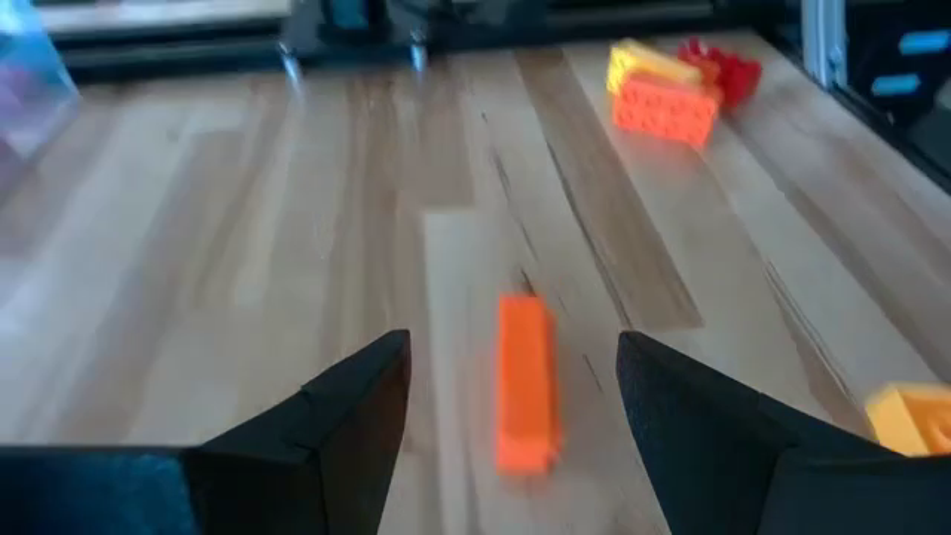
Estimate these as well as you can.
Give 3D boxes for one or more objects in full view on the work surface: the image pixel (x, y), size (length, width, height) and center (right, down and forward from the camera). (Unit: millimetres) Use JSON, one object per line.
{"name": "orange block", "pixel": [528, 418], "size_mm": [63, 22, 32], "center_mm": [21, 48, 197]}

